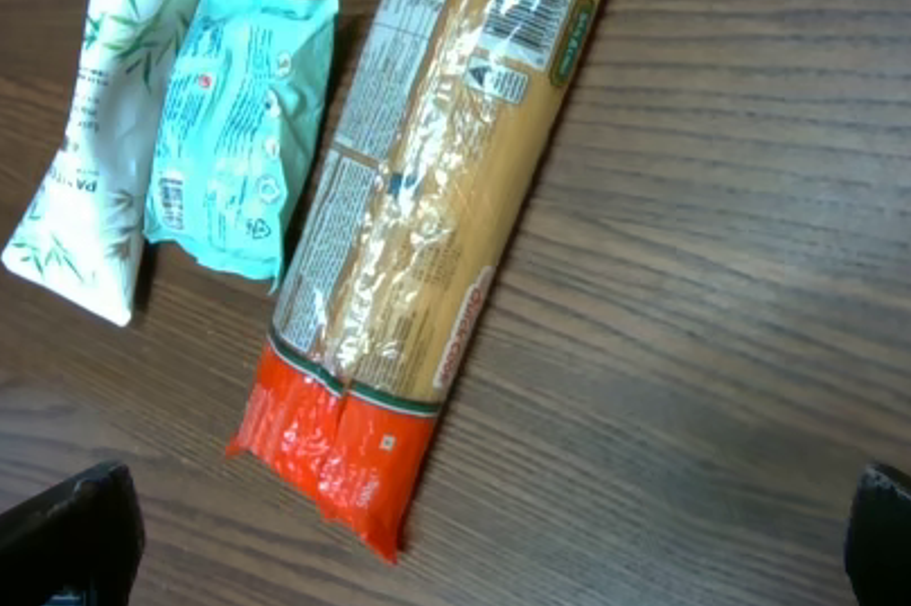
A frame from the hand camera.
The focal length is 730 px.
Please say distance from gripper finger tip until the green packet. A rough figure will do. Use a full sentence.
The separation between the fingertips and the green packet measures 26 cm.
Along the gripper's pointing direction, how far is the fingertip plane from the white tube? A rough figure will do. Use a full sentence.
In the pointing direction, the distance still to close between the jaws and the white tube is 24 cm.
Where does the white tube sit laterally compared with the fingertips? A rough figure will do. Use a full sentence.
To be in line with the white tube, the fingertips should slide 20 cm left.
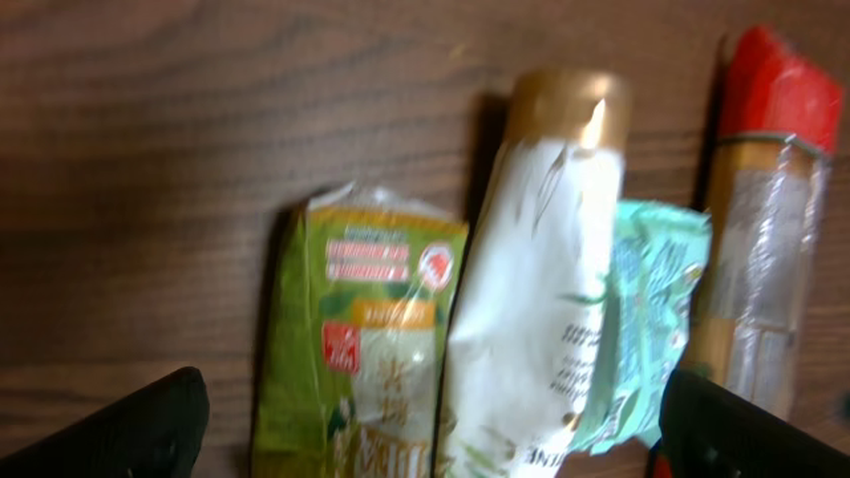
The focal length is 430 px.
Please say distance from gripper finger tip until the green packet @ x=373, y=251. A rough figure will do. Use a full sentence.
The separation between the fingertips and the green packet @ x=373, y=251 measures 5 cm.
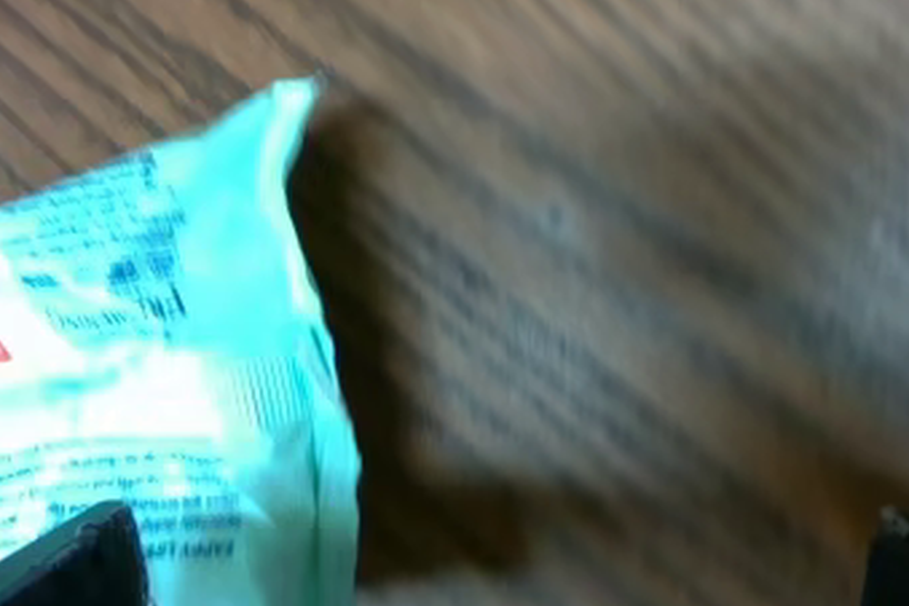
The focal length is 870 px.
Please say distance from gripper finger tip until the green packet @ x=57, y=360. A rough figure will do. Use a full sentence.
The separation between the fingertips and the green packet @ x=57, y=360 measures 7 cm.
